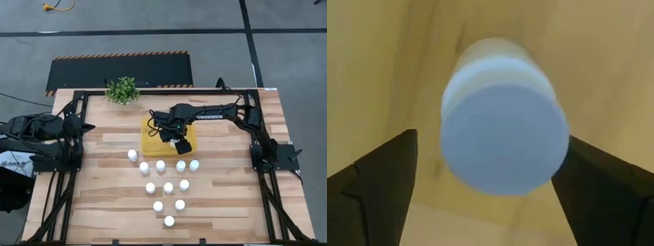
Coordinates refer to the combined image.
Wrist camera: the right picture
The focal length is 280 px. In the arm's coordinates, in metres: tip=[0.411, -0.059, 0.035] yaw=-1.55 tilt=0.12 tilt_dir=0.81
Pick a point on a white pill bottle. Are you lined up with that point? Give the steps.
White pill bottle: at (502, 137)
Where the gripper would land: (482, 138)
Offset right in the picture ≈ 0.004 m
Offset up in the picture ≈ 0.014 m
Picture right, in the arm's axes = (cos(yaw), sin(yaw)) = (cos(-1.55), sin(-1.55)) = (0.021, -1.000)
Picture up, in the arm's axes = (-sin(yaw), cos(yaw)) = (1.000, 0.021)
Move = offset right · picture right + offset up · picture up = 0.004 · (0.021, -1.000) + 0.014 · (1.000, 0.021) = (0.014, -0.004) m
Goal = tip + move = (0.411, -0.059) + (0.014, -0.004) = (0.425, -0.063) m
Distance to move = √(0.014² + (-0.004)²) = 0.015 m
Lined up (within 0.02 m)? 0.015 < 0.02, so yes
